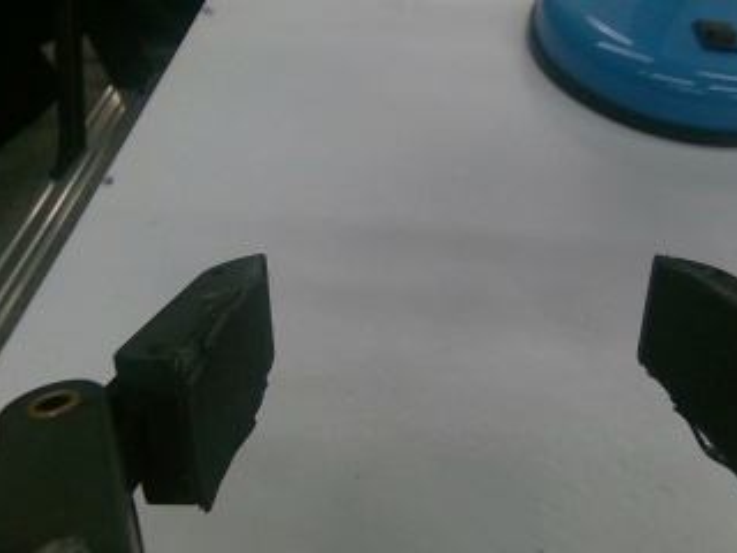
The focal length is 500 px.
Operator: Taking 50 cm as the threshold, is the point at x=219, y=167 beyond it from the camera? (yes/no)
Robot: No
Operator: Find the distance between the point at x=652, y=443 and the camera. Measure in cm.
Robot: About 12.6 cm
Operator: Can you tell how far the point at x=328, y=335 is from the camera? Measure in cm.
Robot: About 14.9 cm
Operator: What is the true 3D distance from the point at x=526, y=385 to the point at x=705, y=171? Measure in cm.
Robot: About 12.2 cm
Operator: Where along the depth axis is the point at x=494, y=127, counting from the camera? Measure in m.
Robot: About 0.203 m
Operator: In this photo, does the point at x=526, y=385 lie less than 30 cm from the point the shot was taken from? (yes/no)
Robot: Yes
